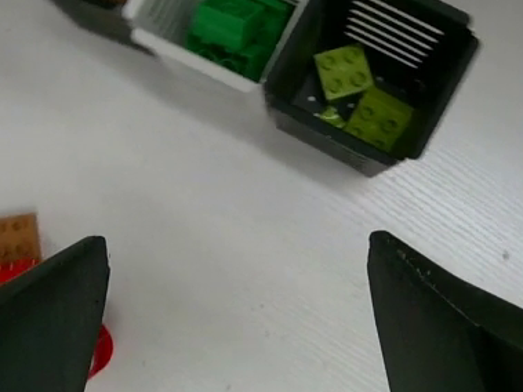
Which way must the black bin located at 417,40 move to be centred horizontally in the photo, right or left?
left

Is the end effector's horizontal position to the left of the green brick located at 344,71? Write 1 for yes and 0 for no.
1

